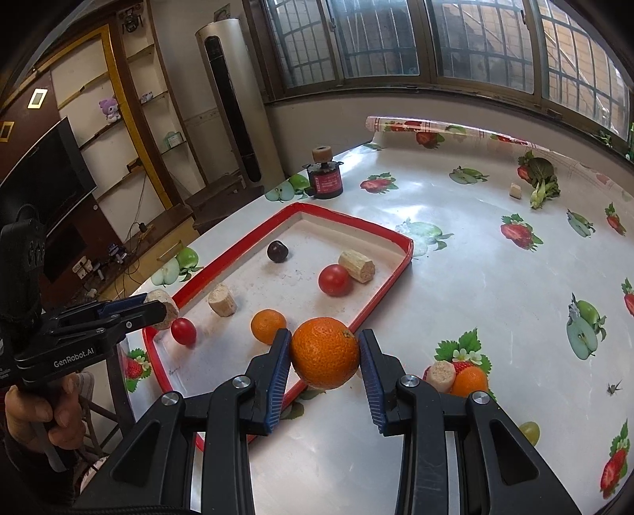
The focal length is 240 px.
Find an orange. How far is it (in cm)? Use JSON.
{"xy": [325, 353], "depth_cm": 10.2}
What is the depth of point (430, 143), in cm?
49.9
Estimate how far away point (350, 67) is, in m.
1.269
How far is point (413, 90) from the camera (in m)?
0.971
